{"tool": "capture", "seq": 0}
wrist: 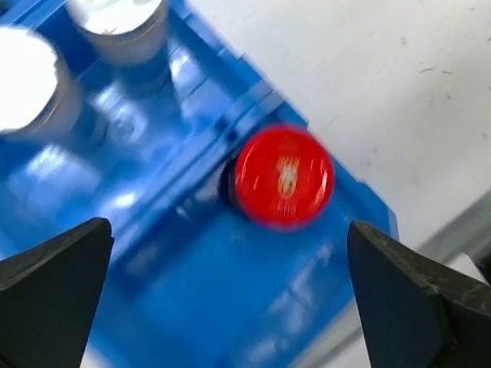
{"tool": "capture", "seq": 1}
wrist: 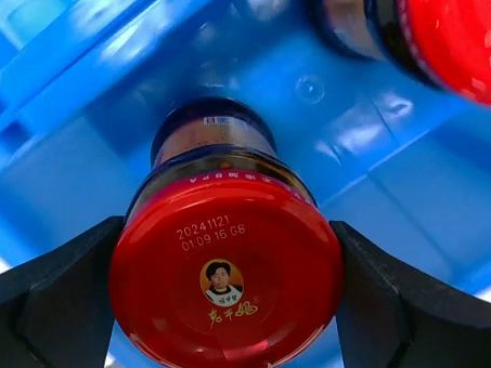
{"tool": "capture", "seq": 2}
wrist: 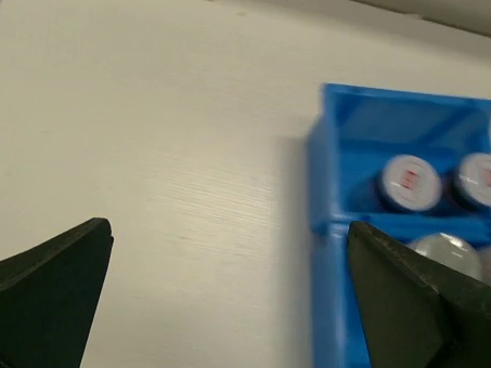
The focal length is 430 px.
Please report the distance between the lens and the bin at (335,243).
40.5 cm
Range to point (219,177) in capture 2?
52.3 cm
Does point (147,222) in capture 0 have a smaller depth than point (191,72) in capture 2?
yep
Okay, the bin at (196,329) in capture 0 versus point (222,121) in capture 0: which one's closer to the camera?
point (222,121) in capture 0
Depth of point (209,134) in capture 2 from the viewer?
53.7 cm
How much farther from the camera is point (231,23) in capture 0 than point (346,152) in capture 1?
16.8 cm
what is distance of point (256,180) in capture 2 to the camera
52.9 cm
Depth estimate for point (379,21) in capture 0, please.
43.9 cm
